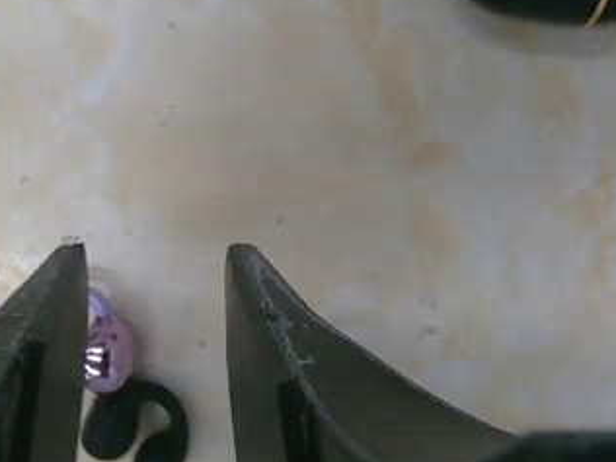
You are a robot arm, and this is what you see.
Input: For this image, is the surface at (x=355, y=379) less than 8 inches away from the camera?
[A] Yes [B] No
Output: [A] Yes
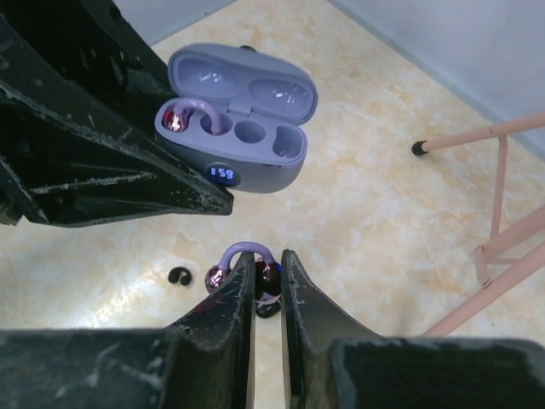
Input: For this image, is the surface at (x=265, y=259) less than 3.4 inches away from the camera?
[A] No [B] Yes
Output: [A] No
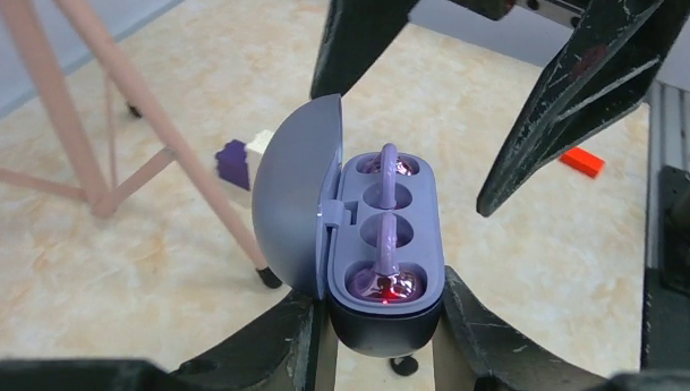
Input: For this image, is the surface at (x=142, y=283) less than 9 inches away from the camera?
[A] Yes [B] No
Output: [B] No
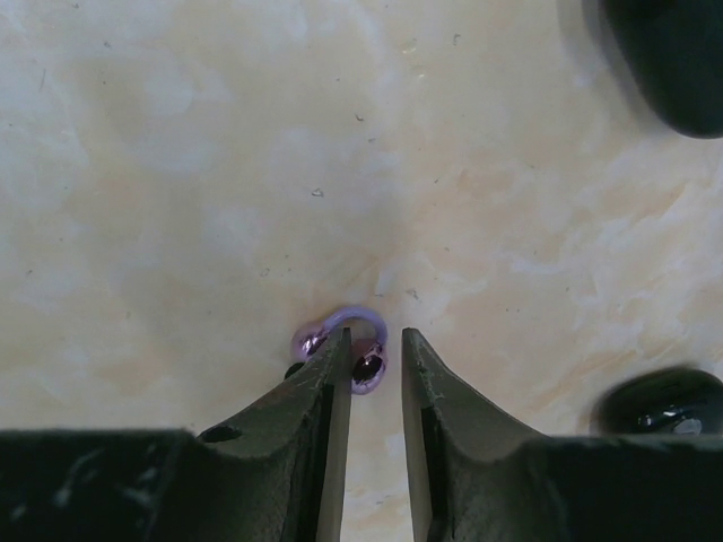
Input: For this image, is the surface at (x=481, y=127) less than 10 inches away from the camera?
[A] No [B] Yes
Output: [B] Yes
